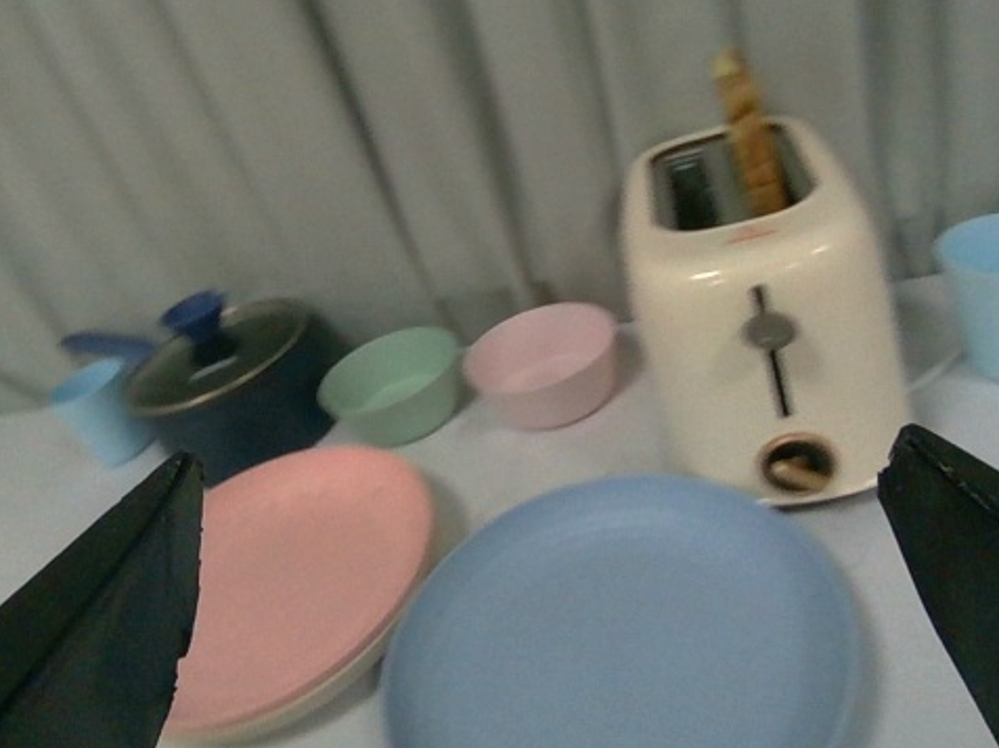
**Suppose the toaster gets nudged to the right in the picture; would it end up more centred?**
no

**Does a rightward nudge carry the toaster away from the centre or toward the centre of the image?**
away from the centre

